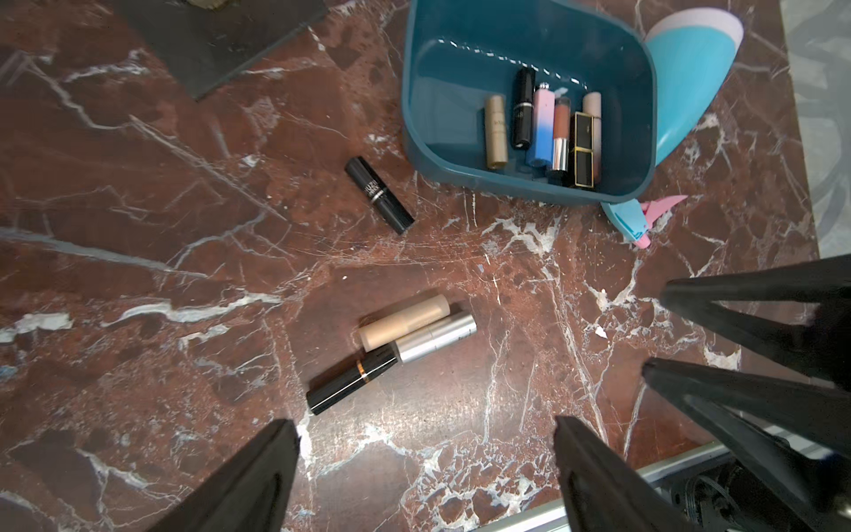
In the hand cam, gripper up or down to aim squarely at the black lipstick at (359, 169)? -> up
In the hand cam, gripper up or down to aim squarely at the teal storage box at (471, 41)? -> up
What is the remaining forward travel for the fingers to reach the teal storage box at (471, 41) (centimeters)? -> 30.5 centimetres
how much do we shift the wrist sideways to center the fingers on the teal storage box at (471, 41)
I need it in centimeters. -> right by 4.9 centimetres
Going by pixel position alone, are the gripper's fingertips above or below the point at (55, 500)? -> above
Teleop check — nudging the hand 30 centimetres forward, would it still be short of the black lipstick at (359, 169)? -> no
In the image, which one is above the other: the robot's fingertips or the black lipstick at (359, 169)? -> the black lipstick at (359, 169)
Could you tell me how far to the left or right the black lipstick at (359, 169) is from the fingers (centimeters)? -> left by 5.7 centimetres
